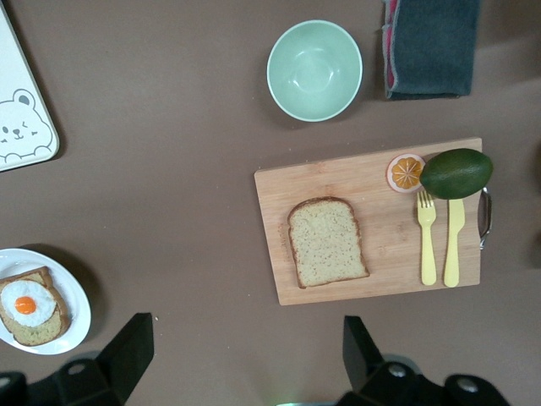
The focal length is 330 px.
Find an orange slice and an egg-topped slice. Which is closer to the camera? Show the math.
Orange slice: pixel (404, 169), depth ~ 47.2 cm
Egg-topped slice: pixel (29, 304), depth ~ 57.9 cm
Depths: 47.2 < 57.9
Answer: orange slice
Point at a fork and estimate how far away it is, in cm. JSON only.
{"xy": [425, 203], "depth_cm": 48.1}
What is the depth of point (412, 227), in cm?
50.3
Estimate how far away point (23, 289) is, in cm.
57.8
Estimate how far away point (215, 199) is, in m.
0.529
